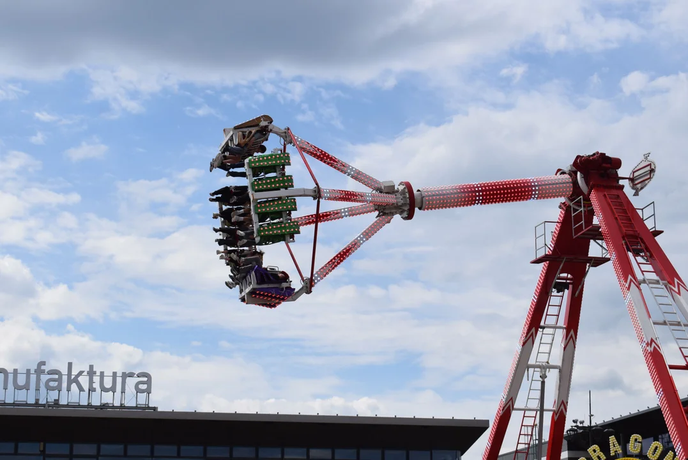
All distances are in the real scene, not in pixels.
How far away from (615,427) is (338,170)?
29.6 m

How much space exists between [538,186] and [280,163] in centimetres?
947

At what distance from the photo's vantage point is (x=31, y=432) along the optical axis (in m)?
43.9

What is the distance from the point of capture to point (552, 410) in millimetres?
40594

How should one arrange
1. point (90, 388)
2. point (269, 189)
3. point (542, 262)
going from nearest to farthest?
point (269, 189) → point (542, 262) → point (90, 388)

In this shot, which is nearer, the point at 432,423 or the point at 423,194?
the point at 423,194

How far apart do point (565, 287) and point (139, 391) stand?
70.3 feet

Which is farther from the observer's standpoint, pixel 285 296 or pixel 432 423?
pixel 432 423

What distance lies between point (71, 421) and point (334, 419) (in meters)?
10.7

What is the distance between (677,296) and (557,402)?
29.8 feet

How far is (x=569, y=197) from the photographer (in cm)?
3828

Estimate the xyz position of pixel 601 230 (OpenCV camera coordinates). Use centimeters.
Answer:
(856, 1, 3553)

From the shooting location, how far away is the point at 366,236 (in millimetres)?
35500

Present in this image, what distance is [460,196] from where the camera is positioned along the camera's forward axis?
36.3 meters

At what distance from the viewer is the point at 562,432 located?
41062mm

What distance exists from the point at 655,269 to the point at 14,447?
87.1ft

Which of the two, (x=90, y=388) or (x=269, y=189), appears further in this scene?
(x=90, y=388)

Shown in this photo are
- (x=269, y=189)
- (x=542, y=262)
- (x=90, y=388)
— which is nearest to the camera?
(x=269, y=189)

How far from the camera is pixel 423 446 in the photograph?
46375 millimetres

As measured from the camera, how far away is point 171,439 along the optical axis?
4469 centimetres

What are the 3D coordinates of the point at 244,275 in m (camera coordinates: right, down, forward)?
(-3.24, 1.49, 34.94)

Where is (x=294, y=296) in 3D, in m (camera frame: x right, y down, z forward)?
(-1.61, 2.15, 34.44)

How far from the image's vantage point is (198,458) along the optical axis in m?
44.8
